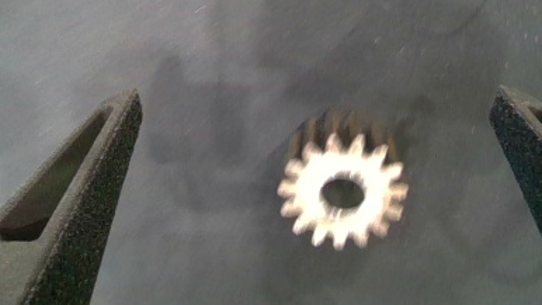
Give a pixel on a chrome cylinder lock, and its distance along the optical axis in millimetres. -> no chrome cylinder lock in view
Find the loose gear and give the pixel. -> (341, 191)
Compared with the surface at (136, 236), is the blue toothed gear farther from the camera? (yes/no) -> not in frame
